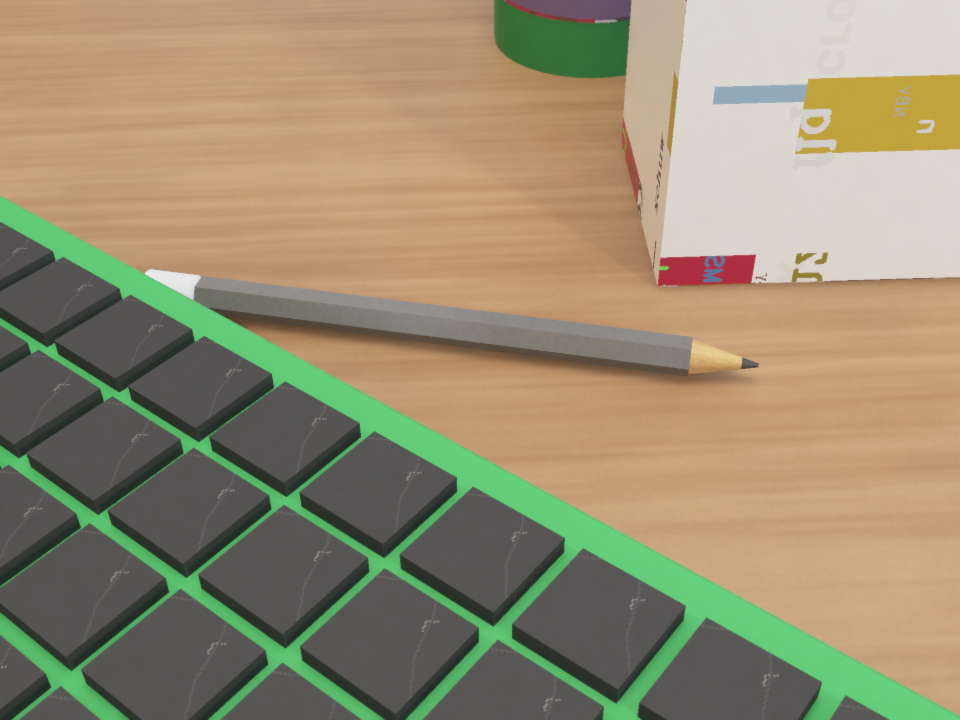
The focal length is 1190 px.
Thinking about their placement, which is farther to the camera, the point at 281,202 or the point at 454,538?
the point at 281,202

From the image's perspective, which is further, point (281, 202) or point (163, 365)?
point (281, 202)

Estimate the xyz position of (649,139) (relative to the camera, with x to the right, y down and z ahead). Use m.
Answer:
(0.034, -0.044, 0.237)

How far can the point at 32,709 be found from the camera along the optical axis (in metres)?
0.14

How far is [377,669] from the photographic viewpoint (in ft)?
0.48

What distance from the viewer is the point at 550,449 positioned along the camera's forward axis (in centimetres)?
20.0

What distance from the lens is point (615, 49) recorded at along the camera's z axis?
300mm

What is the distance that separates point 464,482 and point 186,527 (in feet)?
0.13

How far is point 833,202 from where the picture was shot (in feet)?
0.73

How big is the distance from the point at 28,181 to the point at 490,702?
183 millimetres

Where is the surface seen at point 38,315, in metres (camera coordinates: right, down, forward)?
(-0.075, -0.008, 0.202)

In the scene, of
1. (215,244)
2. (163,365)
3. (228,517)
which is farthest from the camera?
(215,244)

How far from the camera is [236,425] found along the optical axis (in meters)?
0.18

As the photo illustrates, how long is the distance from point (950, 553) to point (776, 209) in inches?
2.88

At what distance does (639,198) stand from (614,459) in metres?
0.08

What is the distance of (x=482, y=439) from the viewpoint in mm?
202

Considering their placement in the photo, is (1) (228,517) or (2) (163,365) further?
(2) (163,365)

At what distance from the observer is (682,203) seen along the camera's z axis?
221mm

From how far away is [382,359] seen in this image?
21.8 cm

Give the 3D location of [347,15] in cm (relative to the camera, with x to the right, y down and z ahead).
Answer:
(-3.8, -9.8, 33.6)

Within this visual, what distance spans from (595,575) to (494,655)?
0.02 m

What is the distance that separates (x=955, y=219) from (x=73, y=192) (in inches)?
7.31

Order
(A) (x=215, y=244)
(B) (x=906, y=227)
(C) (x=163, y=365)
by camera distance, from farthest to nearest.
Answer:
(A) (x=215, y=244)
(B) (x=906, y=227)
(C) (x=163, y=365)
